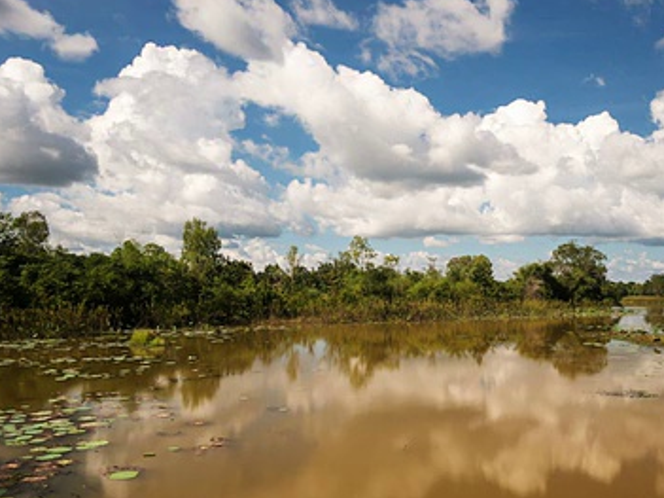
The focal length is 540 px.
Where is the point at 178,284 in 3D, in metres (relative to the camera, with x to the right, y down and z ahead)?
(-8.91, 2.19, 34.33)

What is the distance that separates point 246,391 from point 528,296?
1818 inches

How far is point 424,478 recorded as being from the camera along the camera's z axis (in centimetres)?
709

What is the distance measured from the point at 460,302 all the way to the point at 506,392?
103ft

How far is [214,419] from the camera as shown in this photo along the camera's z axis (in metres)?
10.6

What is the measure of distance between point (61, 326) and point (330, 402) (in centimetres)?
1952

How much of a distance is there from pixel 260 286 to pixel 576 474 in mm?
33781

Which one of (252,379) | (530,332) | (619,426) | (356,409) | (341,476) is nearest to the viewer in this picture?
(341,476)

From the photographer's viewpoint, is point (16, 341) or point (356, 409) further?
point (16, 341)

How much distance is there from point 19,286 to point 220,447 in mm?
22802

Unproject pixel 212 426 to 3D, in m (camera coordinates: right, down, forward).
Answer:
(-2.03, 3.18, 10.07)

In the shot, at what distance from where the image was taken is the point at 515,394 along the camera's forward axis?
469 inches

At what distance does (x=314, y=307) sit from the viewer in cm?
3850

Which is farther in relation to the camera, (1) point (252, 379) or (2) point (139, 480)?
(1) point (252, 379)

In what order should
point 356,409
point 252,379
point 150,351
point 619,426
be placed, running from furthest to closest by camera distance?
point 150,351, point 252,379, point 356,409, point 619,426

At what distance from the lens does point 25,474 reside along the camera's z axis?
7795 millimetres

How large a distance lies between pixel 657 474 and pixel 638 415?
128 inches

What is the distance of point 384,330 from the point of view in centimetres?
3090

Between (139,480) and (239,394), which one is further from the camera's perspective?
(239,394)

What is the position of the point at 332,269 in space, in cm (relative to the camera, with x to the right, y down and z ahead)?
(36, 212, 5420)

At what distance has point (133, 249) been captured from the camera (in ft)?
146

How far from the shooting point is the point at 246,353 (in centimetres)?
2070

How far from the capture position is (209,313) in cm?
3464
